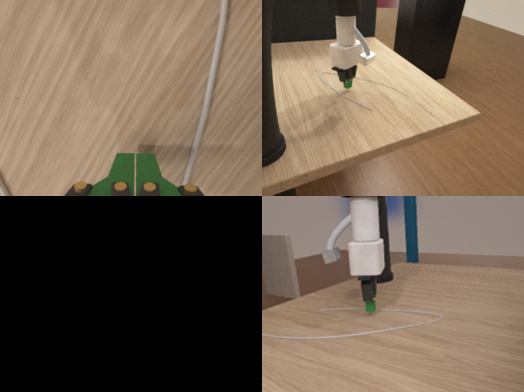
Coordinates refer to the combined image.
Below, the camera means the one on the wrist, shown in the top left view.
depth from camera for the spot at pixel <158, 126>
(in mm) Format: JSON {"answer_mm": 117}
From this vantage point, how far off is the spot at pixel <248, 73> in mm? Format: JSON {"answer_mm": 108}
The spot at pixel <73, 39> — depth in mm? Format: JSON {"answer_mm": 107}
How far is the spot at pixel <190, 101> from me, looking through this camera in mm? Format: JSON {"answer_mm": 112}
